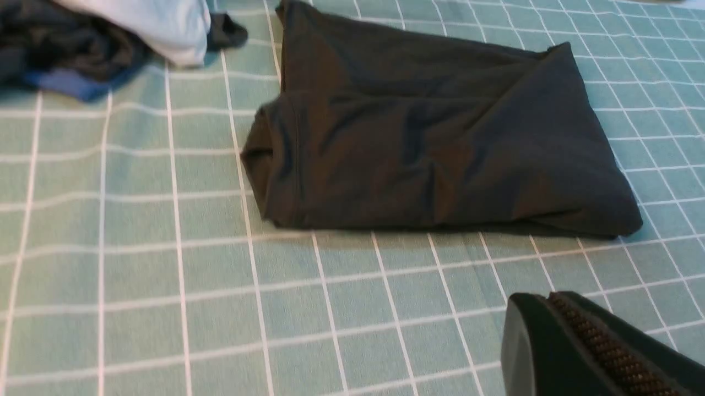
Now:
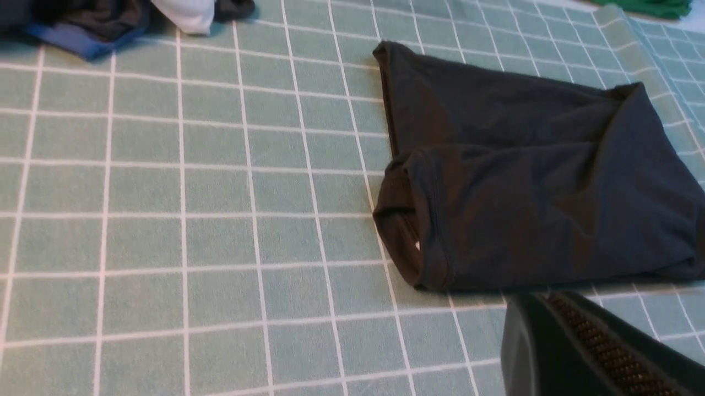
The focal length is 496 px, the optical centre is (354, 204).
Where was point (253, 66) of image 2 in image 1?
[246, 91]
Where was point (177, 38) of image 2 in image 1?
[167, 70]
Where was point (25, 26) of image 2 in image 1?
[22, 75]
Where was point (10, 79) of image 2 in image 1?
[11, 128]
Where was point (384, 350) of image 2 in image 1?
[392, 366]
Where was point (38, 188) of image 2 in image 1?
[46, 235]
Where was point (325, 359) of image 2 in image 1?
[334, 380]
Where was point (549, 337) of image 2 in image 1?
on the gripper
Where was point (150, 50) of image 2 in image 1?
[145, 85]
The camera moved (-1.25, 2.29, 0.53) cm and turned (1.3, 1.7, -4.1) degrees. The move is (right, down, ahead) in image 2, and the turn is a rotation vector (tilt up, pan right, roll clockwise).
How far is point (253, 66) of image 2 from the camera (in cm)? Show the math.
Match in image 1: (246, 91)
Lens distortion: small
Without the rotation = (246, 91) rotated by (-1.3, -1.7, 4.1) degrees = (239, 94)
Shift in y = 94 − 66 = 28 px
Pixels from centre = 94 − 204 = -110 px
Depth = (focal length × move down − pixels from centre × move ahead) ÷ shift = (496 × 2.29 − (-110) × 0.53) ÷ 28 = (1135.84 − (-58.3)) ÷ 28 = 1194.14 ÷ 28 = 42.6 cm
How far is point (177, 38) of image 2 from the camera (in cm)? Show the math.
Match in image 1: (167, 70)
Lens distortion: small
Without the rotation = (167, 70) rotated by (-1.3, -1.7, 4.1) degrees = (161, 67)
Shift in y = 67 − 38 = 29 px
Pixels from centre = 67 − 204 = -137 px
Depth = (focal length × move down − pixels from centre × move ahead) ÷ shift = (496 × 2.29 − (-137) × 0.53) ÷ 29 = (1135.84 − (-72.61)) ÷ 29 = 1208.45 ÷ 29 = 41.7 cm
